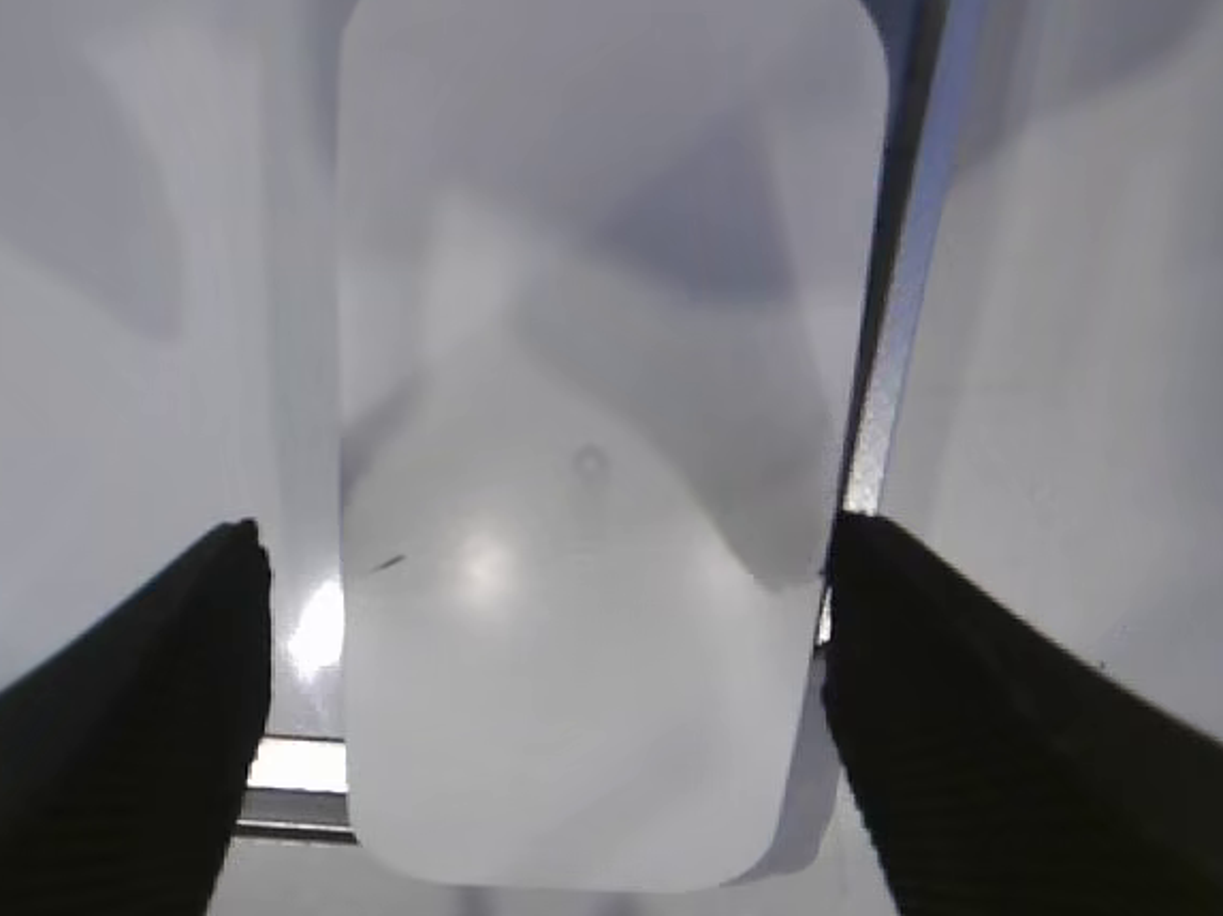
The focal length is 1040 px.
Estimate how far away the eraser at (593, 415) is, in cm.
12.4
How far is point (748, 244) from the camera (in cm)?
11.9
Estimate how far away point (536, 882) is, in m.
0.155
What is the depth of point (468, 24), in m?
0.116
